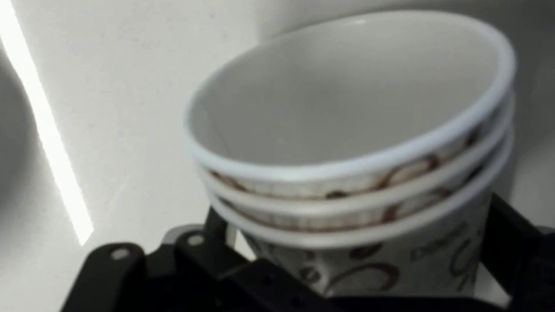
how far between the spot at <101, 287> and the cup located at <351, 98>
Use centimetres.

10.7 cm.

